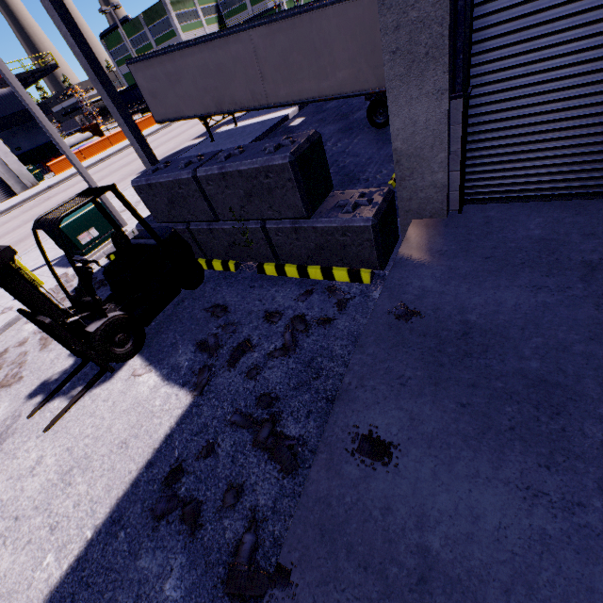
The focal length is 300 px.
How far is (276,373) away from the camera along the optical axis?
3.86 metres

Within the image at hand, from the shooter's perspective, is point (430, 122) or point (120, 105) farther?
point (120, 105)

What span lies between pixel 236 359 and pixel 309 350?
107 cm

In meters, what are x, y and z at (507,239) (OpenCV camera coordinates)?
(2.58, -0.77, 3.78)

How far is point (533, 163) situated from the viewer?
3.85 meters

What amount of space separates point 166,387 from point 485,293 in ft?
13.9

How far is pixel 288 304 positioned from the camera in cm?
476

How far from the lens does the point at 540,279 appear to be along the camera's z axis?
3203mm

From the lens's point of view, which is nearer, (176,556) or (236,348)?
(176,556)

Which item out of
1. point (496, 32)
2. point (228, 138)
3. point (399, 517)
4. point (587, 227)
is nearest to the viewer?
point (399, 517)

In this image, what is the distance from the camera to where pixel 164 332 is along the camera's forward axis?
524cm

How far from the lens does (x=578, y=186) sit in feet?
12.5

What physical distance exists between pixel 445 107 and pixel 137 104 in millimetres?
93319

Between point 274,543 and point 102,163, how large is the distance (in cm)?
3222

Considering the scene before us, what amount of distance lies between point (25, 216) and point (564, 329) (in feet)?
84.3

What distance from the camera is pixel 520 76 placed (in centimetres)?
336

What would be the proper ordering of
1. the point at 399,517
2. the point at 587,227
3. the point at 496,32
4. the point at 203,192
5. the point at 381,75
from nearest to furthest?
the point at 399,517 < the point at 496,32 < the point at 587,227 < the point at 203,192 < the point at 381,75

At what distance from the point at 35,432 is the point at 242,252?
428 cm

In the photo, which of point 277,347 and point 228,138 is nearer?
point 277,347

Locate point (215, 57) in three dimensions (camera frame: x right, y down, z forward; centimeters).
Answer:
(-363, -1029, 1269)

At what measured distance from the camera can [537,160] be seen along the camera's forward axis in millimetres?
3816

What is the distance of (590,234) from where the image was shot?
3439mm

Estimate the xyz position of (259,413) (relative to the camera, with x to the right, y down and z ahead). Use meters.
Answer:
(-0.49, 1.30, 3.51)
